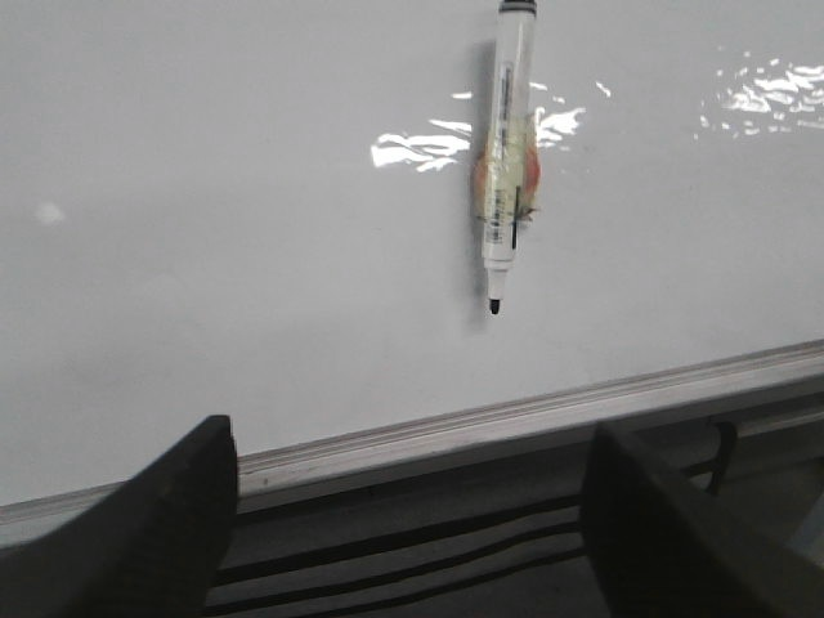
Q: Looking at the image, is the whiteboard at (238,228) situated on the gripper's left or right?
A: left
Q: By how much should the gripper move forward to bring its tips level with the whiteboard? (in inches) Number only.
A: 7.0
Q: What would it take, sideways and vertically, for the arm to point at the marker? (in inches)
A: right 1.7; up 1.4
